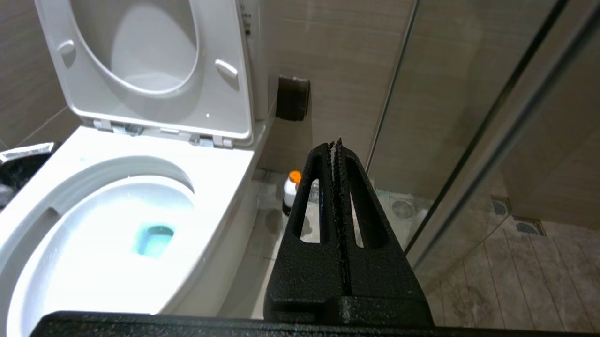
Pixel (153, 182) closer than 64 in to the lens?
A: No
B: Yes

B: Yes

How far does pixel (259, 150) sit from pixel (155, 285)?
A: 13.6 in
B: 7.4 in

A: 13.6 in

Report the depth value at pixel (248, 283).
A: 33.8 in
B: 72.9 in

A: 33.8 in

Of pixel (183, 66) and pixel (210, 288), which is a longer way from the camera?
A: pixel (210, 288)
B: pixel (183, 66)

A: pixel (210, 288)

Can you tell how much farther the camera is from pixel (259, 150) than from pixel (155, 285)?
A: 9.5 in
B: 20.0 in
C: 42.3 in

A: 9.5 in

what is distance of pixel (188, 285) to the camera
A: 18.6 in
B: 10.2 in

A: 18.6 in

